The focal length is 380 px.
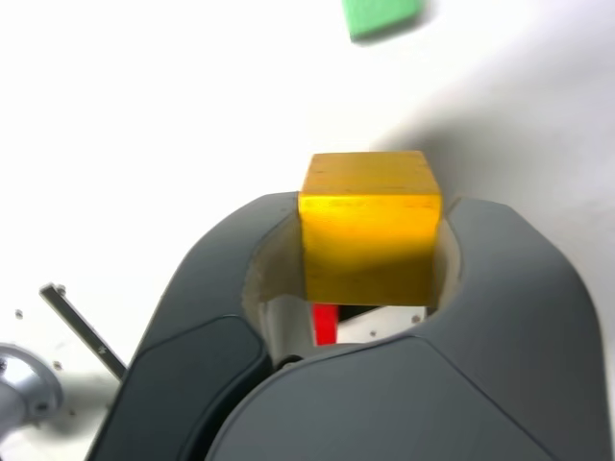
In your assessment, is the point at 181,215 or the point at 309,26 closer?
the point at 309,26

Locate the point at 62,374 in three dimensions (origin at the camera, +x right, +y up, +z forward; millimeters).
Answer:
(-257, -152, 395)

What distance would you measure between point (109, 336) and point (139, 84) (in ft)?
0.795

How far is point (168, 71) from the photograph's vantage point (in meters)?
0.255

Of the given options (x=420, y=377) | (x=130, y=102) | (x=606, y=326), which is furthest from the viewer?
(x=606, y=326)

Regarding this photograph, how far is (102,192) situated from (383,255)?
0.892 ft

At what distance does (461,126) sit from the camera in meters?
0.245

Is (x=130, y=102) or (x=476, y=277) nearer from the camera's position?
(x=476, y=277)

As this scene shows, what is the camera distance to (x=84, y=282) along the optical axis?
34.1cm

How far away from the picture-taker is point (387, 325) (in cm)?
31.6

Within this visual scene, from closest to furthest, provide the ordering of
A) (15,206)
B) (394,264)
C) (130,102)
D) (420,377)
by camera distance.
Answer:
(420,377) < (394,264) < (130,102) < (15,206)

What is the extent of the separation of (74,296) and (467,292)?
37.5cm

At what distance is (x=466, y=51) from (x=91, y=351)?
41.8 cm

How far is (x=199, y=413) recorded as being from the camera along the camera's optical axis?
5.9cm

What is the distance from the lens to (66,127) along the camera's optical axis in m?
0.281

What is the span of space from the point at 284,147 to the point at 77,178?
17.2 centimetres

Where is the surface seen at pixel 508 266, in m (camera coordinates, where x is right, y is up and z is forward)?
(0.041, -0.007, 0.076)

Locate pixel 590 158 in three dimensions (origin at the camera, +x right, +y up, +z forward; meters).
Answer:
(0.187, 0.047, 0.243)

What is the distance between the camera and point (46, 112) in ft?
0.915

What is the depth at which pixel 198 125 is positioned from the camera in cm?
26.8

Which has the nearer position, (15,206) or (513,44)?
(513,44)

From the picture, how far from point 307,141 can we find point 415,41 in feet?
0.302

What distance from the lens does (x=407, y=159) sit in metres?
0.123
